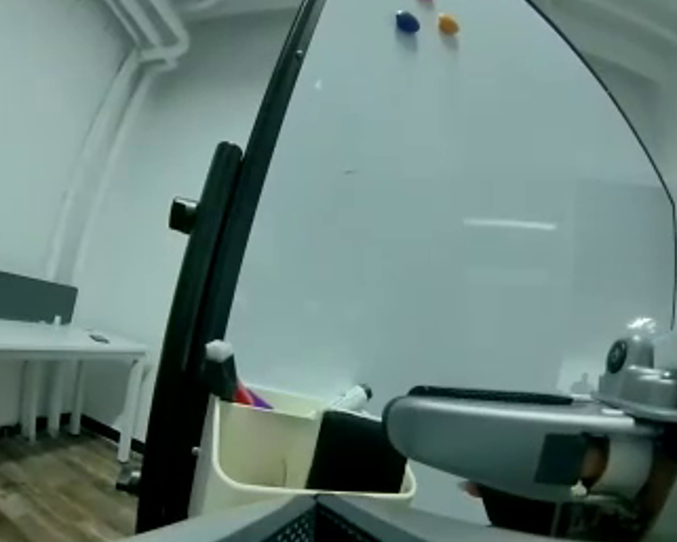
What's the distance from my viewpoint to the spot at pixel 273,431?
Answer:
About 0.169 metres.
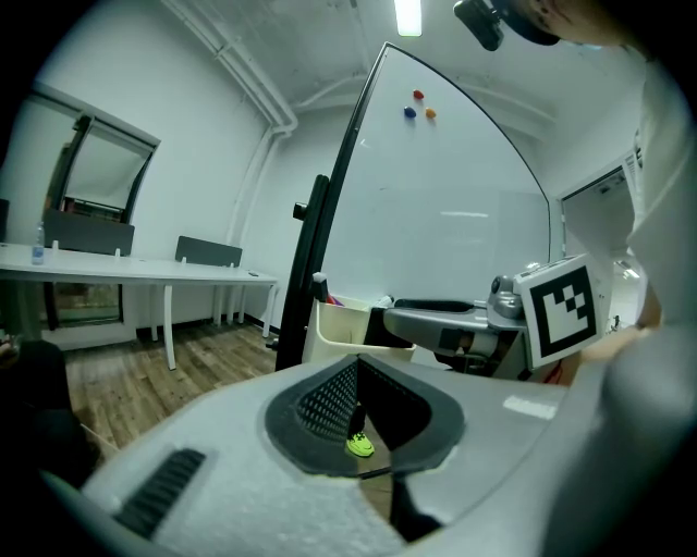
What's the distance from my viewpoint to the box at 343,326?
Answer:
About 0.198 metres.
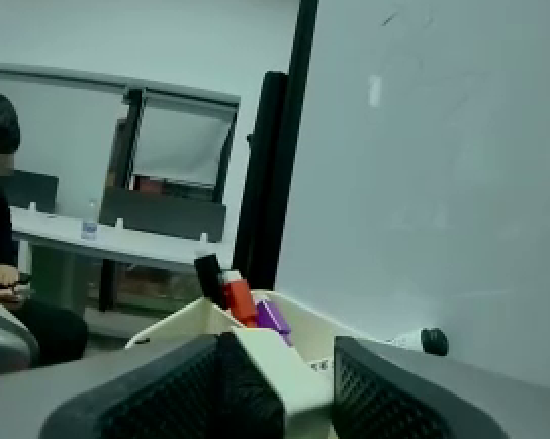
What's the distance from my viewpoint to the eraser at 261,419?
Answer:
About 0.084 metres.
